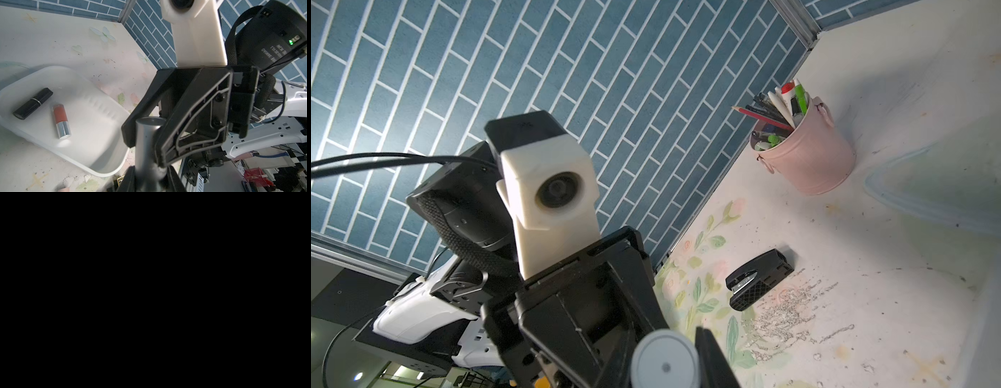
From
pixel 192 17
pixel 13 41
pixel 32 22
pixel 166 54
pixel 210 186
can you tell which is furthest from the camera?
pixel 166 54

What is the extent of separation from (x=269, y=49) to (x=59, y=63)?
1.475 feet

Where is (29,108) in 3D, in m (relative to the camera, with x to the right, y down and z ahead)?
(-0.248, 0.023, 0.224)

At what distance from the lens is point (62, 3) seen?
0.445 metres

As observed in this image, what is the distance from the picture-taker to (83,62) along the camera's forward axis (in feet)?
1.285

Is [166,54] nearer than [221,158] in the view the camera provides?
No

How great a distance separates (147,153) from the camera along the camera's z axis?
0.228 ft

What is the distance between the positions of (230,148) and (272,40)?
371mm

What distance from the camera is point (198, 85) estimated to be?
3.41 inches

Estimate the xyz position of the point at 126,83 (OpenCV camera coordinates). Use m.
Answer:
(-0.112, -0.045, 0.480)

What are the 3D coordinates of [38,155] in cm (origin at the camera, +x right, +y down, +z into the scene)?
(-22.3, 10.9, 21.6)

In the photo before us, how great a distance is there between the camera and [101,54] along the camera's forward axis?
46.9 centimetres

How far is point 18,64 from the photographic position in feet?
0.883

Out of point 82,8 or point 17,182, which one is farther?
point 82,8

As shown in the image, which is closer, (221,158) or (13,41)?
(13,41)

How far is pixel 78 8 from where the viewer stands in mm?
498

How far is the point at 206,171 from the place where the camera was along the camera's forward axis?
482 mm

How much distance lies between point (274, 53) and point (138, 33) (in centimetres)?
70.4

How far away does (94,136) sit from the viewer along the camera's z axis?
0.971 feet

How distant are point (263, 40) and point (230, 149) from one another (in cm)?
37.4

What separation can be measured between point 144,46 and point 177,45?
675mm

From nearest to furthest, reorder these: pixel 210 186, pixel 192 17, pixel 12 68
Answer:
pixel 192 17 → pixel 12 68 → pixel 210 186

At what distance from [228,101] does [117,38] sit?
631mm
